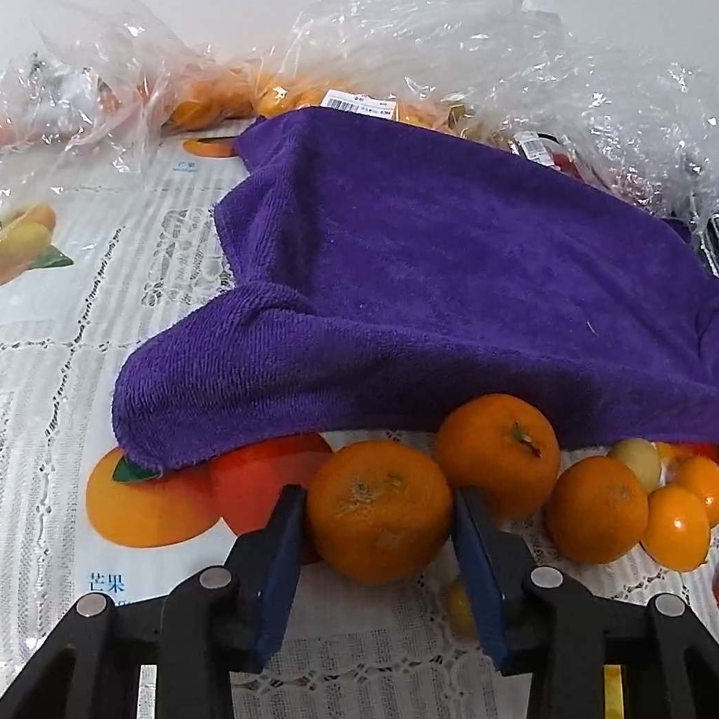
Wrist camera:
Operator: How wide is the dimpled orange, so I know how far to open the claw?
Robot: It's about 37mm across.
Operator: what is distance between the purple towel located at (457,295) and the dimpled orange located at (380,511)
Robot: Roughly 132mm in a straight line.
